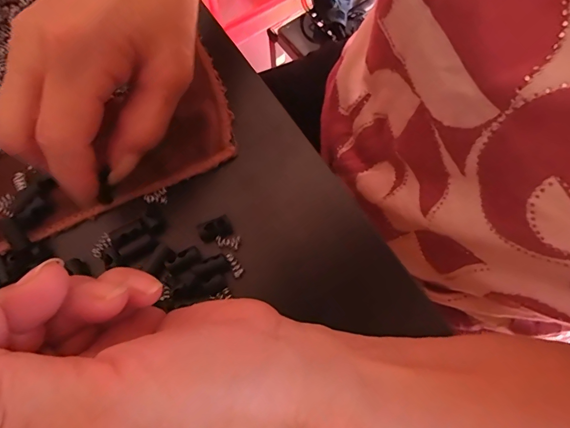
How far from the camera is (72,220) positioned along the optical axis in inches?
8.90

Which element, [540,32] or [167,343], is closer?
[167,343]

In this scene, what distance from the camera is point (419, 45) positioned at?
21.4cm

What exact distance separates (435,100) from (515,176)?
0.060m

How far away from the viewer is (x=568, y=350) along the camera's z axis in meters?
0.180

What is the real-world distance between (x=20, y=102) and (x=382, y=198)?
0.770ft

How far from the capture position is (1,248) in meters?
0.217

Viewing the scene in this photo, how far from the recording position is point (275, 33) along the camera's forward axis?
806mm

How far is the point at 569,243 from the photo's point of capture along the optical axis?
0.564 ft

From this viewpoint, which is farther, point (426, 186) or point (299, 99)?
point (299, 99)

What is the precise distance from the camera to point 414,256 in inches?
12.18

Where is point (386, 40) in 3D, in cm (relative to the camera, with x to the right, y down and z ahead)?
(6.3, -10.8, 24.6)

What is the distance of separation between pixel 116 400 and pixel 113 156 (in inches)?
5.03

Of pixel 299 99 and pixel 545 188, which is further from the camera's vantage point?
pixel 299 99

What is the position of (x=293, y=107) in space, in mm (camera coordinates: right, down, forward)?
(11, -149, 552)

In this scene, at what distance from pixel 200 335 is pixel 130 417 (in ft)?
0.109

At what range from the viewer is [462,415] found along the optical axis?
0.139m

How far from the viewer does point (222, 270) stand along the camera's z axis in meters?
0.210

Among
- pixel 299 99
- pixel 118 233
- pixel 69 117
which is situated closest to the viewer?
pixel 69 117

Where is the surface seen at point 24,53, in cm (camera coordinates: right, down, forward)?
(-10.7, -6.6, 16.1)

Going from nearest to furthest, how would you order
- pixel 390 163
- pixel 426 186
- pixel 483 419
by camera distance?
1. pixel 483 419
2. pixel 426 186
3. pixel 390 163

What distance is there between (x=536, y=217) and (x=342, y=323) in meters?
0.258
